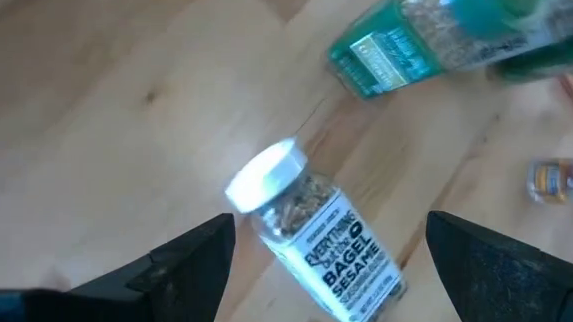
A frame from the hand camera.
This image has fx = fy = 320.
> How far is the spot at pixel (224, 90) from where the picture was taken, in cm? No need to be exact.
Somewhere near 19 centimeters.
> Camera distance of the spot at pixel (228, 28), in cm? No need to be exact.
It's about 19 centimeters away.
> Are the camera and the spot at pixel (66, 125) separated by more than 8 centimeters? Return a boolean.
True
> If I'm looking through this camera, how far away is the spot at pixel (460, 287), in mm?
That's 84 millimeters.
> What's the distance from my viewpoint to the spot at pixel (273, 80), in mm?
Its depth is about 197 millimeters.
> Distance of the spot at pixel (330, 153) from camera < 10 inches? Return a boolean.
True
